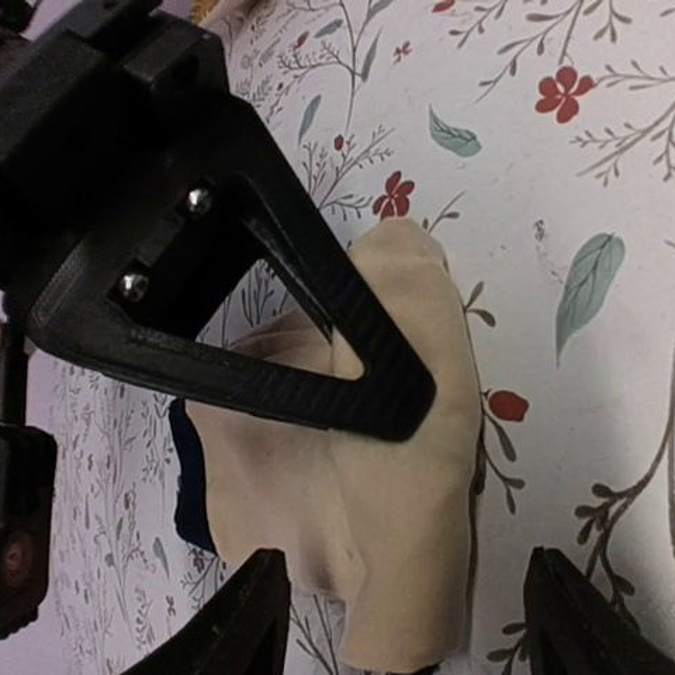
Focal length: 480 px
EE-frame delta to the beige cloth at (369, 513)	1 centimeter left / 1 centimeter up / 1 centimeter forward
